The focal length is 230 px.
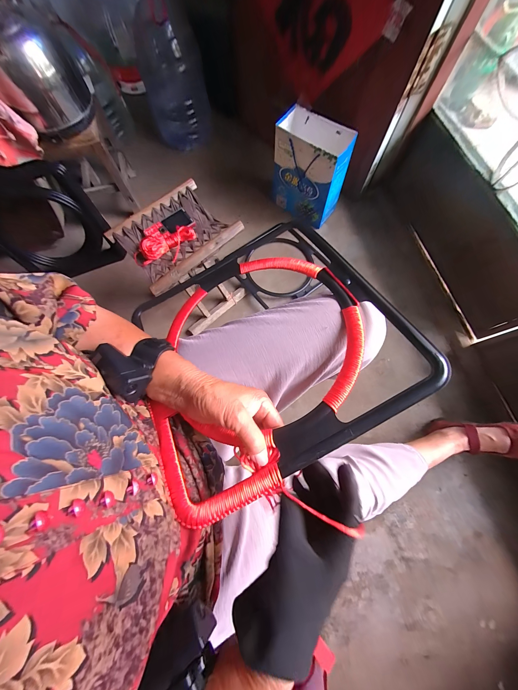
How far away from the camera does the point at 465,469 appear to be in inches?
27.10

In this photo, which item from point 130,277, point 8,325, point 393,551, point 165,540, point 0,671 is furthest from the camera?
point 130,277

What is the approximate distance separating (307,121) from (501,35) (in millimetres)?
907

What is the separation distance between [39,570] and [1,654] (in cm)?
3.1

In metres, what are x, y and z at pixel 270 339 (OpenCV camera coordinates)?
(0.015, -0.007, 0.299)

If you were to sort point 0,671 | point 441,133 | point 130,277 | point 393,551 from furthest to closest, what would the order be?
point 130,277 > point 441,133 > point 393,551 > point 0,671

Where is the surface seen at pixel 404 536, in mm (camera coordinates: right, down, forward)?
(404, 533, 648)

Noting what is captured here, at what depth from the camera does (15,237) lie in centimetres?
82.8

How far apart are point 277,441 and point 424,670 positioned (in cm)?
83.7

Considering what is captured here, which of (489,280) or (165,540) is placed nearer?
(165,540)

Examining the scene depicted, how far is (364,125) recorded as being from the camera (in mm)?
762

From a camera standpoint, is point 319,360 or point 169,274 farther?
point 169,274

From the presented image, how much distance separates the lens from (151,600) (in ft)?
0.592

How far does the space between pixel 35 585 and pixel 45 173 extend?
3.237 feet

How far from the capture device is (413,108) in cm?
70.2

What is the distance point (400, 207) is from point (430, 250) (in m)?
0.247

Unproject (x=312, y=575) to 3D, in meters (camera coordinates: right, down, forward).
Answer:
(0.046, 0.200, 0.203)

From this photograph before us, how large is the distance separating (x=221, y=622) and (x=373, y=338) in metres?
0.394

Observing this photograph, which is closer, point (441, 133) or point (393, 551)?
point (393, 551)

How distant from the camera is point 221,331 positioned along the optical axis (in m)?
0.332

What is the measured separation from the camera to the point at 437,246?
1.035m

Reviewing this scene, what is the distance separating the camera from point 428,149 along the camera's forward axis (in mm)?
799

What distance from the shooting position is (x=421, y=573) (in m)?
0.623
